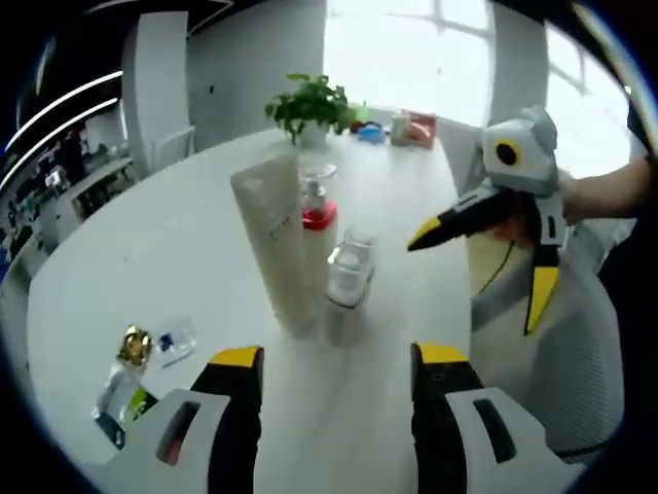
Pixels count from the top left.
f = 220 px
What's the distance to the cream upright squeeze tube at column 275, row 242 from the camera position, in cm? About 14.8 centimeters.
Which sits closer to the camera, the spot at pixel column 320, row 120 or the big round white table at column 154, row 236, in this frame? The big round white table at column 154, row 236.
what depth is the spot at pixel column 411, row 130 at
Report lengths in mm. About 1132 millimeters.
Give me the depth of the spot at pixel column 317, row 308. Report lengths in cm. About 24.3 centimeters.
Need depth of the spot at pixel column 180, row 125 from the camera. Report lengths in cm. About 197.3 centimeters.
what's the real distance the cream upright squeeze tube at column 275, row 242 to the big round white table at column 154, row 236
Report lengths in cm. About 41.4 centimeters.
